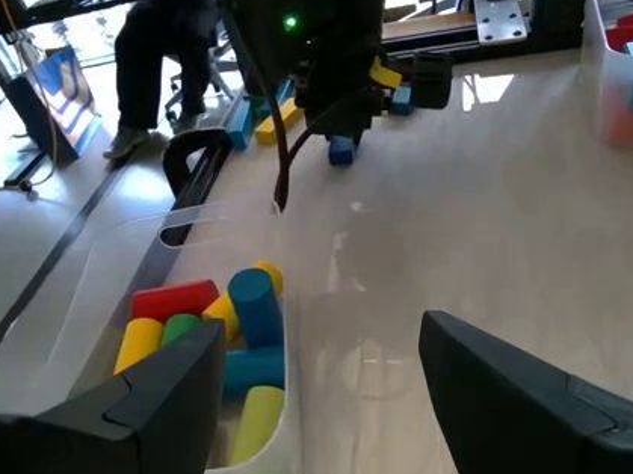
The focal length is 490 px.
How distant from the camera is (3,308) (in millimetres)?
1777

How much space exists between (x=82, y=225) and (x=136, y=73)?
757 mm

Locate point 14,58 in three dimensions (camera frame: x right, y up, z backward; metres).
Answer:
(-1.543, 0.917, -2.360)

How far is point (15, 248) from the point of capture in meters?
2.08

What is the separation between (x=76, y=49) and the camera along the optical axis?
2.99m

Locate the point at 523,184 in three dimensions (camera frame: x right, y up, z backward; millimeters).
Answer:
(169, 43, -427)

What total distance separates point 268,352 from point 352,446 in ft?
0.24

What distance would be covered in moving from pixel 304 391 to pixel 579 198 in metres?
0.26

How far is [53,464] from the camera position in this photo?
0.119ft

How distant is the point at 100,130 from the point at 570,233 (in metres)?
2.94

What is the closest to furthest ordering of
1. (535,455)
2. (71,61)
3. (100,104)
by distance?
(535,455) < (71,61) < (100,104)

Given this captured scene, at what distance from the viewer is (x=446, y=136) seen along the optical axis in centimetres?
50.0

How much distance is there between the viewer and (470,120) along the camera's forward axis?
1.688 feet

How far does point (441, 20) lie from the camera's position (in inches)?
27.01

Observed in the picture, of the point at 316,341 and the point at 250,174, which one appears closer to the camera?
the point at 316,341

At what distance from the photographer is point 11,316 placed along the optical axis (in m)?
1.74

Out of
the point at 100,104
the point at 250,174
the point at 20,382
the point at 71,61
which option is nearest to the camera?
the point at 250,174

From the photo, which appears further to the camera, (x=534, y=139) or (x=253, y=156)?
(x=253, y=156)

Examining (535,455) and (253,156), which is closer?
(535,455)

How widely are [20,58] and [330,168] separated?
2.56m

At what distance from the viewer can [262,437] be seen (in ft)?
0.86

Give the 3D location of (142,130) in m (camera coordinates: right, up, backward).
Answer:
(-0.918, 0.561, -2.509)

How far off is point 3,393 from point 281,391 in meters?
1.59
